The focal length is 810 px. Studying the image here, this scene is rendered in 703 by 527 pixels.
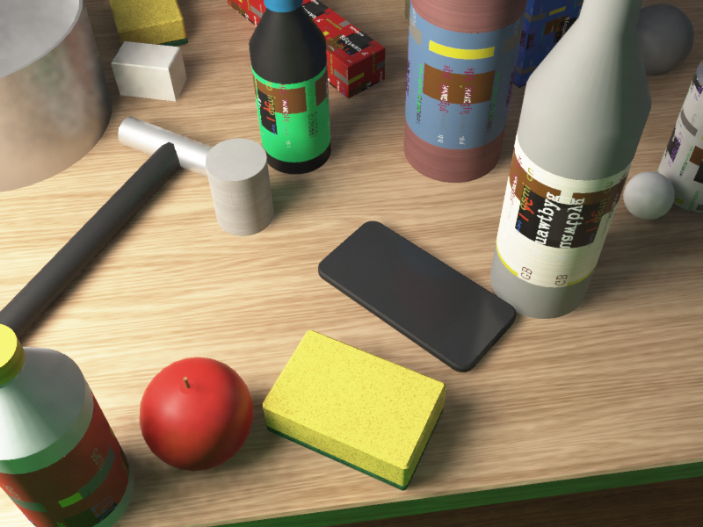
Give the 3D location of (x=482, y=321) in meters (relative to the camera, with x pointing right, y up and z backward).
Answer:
(0.099, -0.043, -0.610)

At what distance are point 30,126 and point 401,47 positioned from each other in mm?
372

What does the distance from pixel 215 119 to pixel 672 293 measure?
434mm

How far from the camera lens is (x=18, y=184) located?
0.713m

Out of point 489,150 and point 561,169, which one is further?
point 489,150

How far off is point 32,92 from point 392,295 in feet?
1.097

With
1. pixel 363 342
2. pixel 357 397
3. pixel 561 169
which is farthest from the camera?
pixel 363 342

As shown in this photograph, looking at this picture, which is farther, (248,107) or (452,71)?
(248,107)

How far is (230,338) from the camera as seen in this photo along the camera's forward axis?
2.014 ft

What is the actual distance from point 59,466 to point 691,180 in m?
0.518

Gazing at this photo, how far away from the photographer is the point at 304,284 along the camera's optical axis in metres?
0.645

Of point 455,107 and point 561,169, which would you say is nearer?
point 561,169

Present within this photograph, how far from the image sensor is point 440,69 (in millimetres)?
624

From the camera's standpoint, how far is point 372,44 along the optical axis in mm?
776

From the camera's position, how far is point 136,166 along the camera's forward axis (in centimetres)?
73.2

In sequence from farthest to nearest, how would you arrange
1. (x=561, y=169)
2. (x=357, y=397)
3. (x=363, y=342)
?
(x=363, y=342), (x=357, y=397), (x=561, y=169)

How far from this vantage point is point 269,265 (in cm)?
65.8

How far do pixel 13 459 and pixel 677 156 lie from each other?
53.5 centimetres

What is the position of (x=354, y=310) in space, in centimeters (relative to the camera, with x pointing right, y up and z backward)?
(0.2, -3.6, -62.8)

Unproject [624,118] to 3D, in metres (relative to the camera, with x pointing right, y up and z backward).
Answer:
(0.159, 0.085, -0.473)

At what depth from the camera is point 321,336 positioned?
0.571m

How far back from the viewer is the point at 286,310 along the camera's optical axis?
629 millimetres

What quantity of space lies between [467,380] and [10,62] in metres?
0.568
